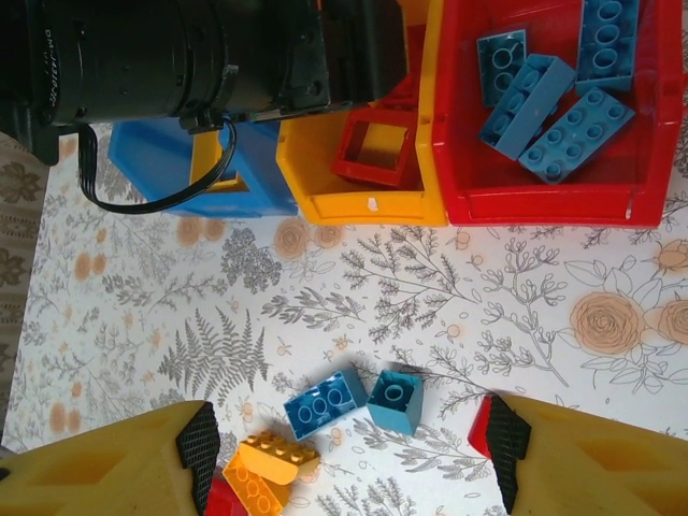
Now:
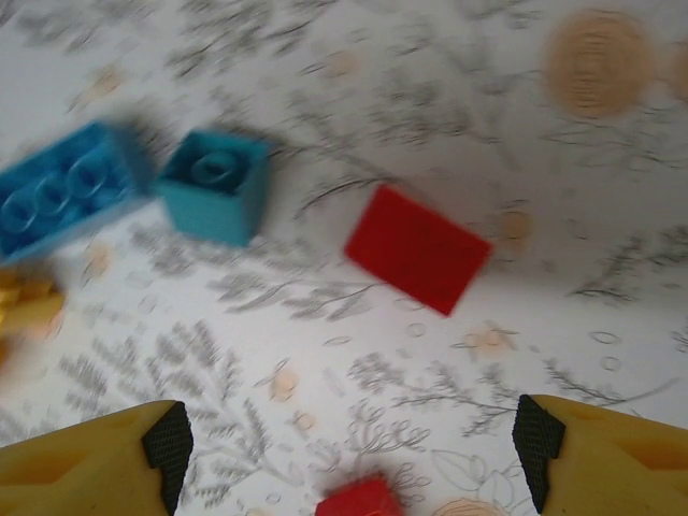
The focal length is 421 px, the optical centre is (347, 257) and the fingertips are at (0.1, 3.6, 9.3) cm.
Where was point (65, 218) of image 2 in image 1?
[325, 417]
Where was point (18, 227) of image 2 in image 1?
[306, 420]
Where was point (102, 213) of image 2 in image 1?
[342, 416]
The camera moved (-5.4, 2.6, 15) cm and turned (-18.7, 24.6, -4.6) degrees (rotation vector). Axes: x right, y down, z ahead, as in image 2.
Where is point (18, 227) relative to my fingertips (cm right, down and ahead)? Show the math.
Match in image 1: (306, 420)
Lens distortion: small
With the camera's turn undone = (306, 420) rotated by (18.7, -24.6, 4.6) degrees = (103, 274)
Shift in x = 103 - 18 = 85 px
Pixels from centre = 103 - 347 = -244 px
Depth = (focal length × move right - pixels from centre × move ahead) / shift = (421 × (-5.4) - (-244) × 15) / 85 = (-2273.4 - (-3660)) / 85 = 1386.6 / 85 = 16.3 cm
Right of the camera ≈ -12.9 cm
Down from the camera ≈ -1.2 cm
Offset = (right, down, depth) - fingertips = (-12.9, -1.2, 16.3) - (0.1, 3.6, 9.3) = (-13.0, -4.8, 7.0) cm
If I closed now, would that point be between the fingertips? no
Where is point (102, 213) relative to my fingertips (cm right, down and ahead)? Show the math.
Match in image 1: (342, 416)
Lens distortion: small
With the camera's turn undone = (342, 416) rotated by (18.7, -24.6, 4.6) degrees = (146, 270)
Shift in y = 270 - 213 = 57 px
Pixels from centre = 270 - 257 = 13 px
Depth = (focal length × move down - pixels from centre × move ahead) / shift = (421 × 2.6 - 13 × 15) / 57 = (1094.6 - 195) / 57 = 899.6 / 57 = 15.8 cm
Right of the camera = (x - centre x) × depth / focal length = (102 - 347) × 15.8 / 421 = -9.2 cm
Down from the camera = (y - centre y) × depth / focal length = (213 - 257) × 15.8 / 421 = -1.7 cm
Offset = (right, down, depth) - fingertips = (-9.2, -1.7, 15.8) - (0.1, 3.6, 9.3) = (-9.3, -5.3, 6.5) cm
If I closed now, would that point be between the fingertips? no
